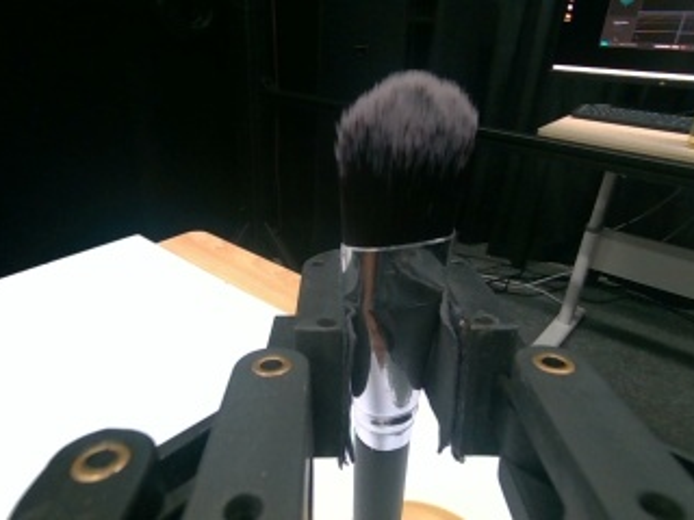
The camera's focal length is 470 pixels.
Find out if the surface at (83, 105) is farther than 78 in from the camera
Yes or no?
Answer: no
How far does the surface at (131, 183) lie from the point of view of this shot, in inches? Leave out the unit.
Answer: 53.1
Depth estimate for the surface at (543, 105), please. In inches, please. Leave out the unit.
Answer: 71.2
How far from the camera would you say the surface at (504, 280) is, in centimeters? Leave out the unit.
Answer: 199.5
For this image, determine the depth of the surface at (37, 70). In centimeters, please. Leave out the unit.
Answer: 107.2
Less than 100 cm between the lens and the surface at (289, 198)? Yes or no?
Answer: no
